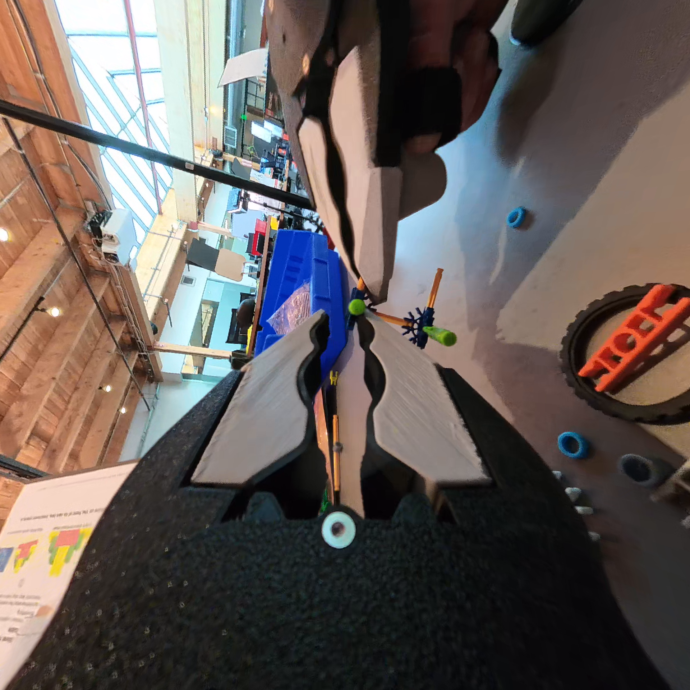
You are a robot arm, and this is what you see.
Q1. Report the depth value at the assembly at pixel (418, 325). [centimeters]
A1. The assembly at pixel (418, 325) sits about 15.2 cm away.

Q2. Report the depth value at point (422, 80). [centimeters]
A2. Point (422, 80) sits about 11.7 cm away.

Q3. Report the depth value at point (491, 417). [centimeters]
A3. Point (491, 417) sits about 7.8 cm away.

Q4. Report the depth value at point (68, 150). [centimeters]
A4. Point (68, 150) sits about 333.2 cm away.

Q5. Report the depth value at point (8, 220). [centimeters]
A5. Point (8, 220) sits about 305.8 cm away.

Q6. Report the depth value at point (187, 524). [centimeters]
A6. Point (187, 524) sits about 5.6 cm away.

